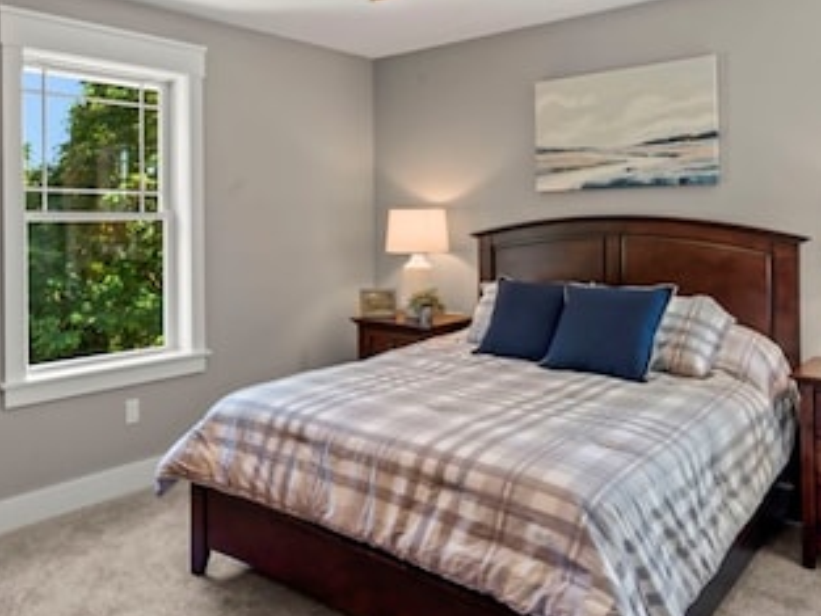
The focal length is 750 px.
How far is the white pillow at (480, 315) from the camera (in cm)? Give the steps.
Endpoints: (492, 281), (472, 348)
Physical size ≈ 35.3 cm
Size in pixels = √((492 - 472)² + (348 - 281)²) = 70 px
Distance = focal length · physical size / size in pixels = 750 · 35.3 / 70 = 378.2 cm
